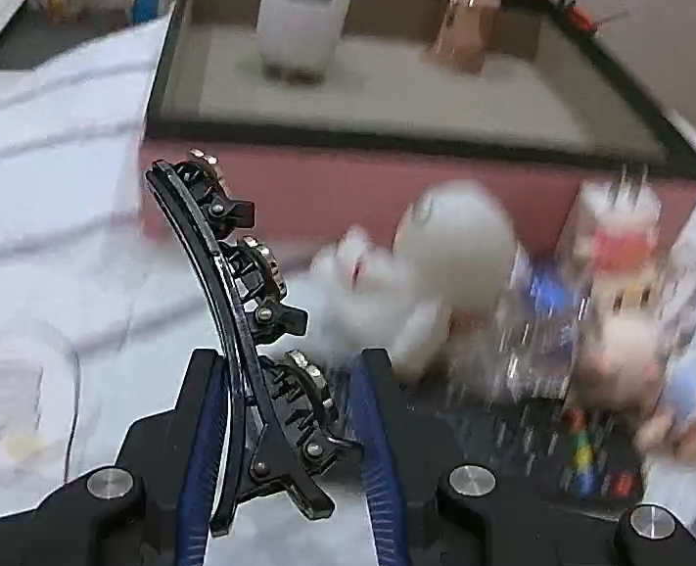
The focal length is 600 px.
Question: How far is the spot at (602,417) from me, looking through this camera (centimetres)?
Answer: about 21.8 centimetres

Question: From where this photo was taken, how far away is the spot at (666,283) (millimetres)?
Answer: about 291 millimetres

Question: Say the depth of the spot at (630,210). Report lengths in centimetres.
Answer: about 25.1 centimetres

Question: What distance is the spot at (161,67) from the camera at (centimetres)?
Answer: about 24.4 centimetres

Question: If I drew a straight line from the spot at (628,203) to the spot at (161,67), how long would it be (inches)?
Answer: about 8.7 inches

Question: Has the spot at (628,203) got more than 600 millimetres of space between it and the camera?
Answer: no

